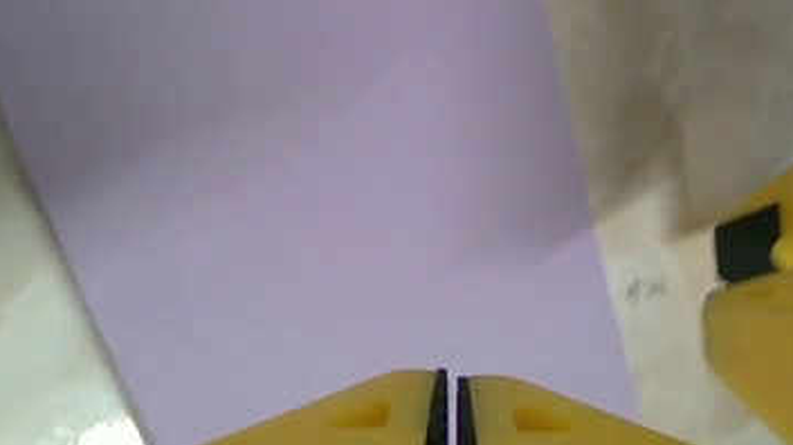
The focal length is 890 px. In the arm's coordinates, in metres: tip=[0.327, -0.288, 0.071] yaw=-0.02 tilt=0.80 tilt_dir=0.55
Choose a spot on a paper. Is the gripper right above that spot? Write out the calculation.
Paper: at (239, 41)
Spot straight below the gripper: (216, 298)
Offset right in the image ≈ 0.003 m
Offset up in the image ≈ 0.039 m
Image right, in the arm's axes = (cos(yaw), sin(yaw)) = (cos(-0.02), sin(-0.02)) = (1.000, -0.020)
Image up, in the arm's axes = (-sin(yaw), cos(yaw)) = (0.020, 1.000)
Move = offset right × image right + offset up × image up = 0.003 × (1.000, -0.020) + 0.039 × (0.020, 1.000) = (0.004, 0.039) m
Target = tip + move = (0.327, -0.288) + (0.004, 0.039) = (0.331, -0.249) m
Length of the move = √(0.004² + 0.039²) = 0.039 m
Lined up (within 0.02 m)? 0.039 ≥ 0.02, so no
